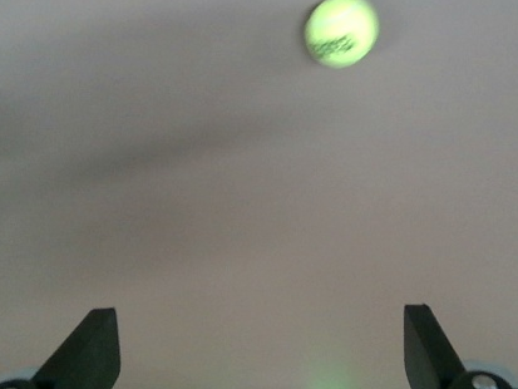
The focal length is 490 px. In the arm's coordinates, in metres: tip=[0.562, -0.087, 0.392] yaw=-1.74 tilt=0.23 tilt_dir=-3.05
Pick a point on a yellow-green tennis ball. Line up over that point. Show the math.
Yellow-green tennis ball: at (343, 25)
Where the gripper would land: (258, 73)
Error right in the picture ≈ 0.084 m
Error up in the picture ≈ 0.057 m
Picture right, in the arm's axes = (cos(yaw), sin(yaw)) = (cos(-1.74), sin(-1.74)) = (-0.168, -0.986)
Picture up, in the arm's axes = (-sin(yaw), cos(yaw)) = (0.986, -0.168)
Move = error right * picture right + error up * picture up = 0.084 * (-0.168, -0.986) + 0.057 * (0.986, -0.168) = (0.042, -0.092) m
Goal = tip + move = (0.562, -0.087) + (0.042, -0.092) = (0.604, -0.179) m
Distance to move = sqrt(0.042^2 + (-0.092)^2) = 0.101 m
Lined up already (within 0.02 m)? 0.101 >= 0.02, so no
